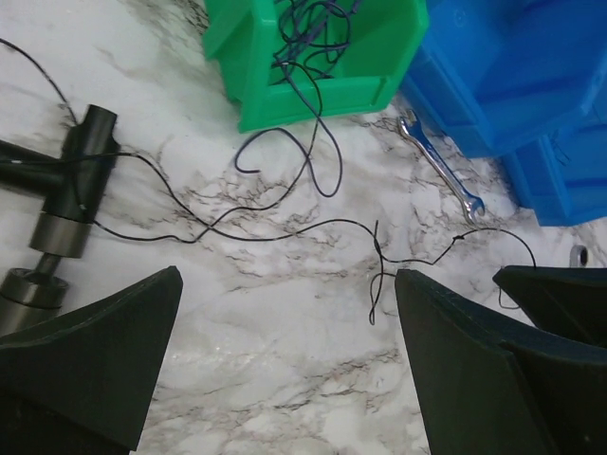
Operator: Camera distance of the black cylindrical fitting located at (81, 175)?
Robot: That's 0.18 m.
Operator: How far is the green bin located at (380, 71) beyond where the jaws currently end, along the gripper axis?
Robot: It's 0.17 m.
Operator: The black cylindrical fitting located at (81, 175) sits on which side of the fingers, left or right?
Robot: Left, no doubt.
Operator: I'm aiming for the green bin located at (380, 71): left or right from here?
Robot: For the green bin located at (380, 71), it's right.
